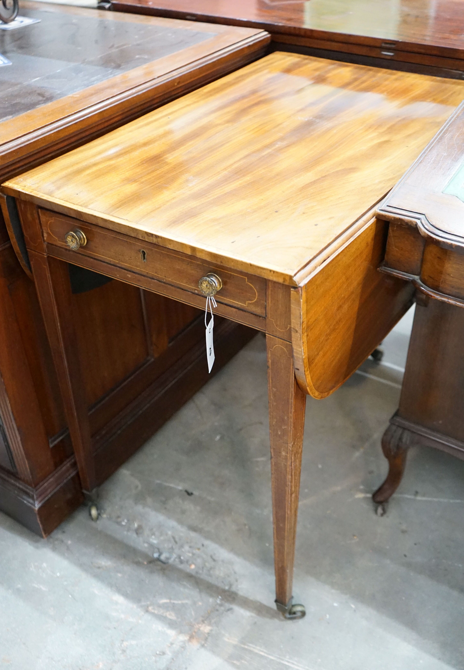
Out of the white paper price tag at (210, 333) and the cabriole leg at (394, 459), closest to the camera is the white paper price tag.
Checking the surface at (345, 165) against the surface at (175, 457), the farther from the camera turns out to be the surface at (175, 457).
Of the surface at (228, 415) and the single drawer at (155, 261), the lower depth value goes to the single drawer at (155, 261).
Between the tapered square leg at (284, 465) and the surface at (232, 400), the object deeper in the scene is the surface at (232, 400).
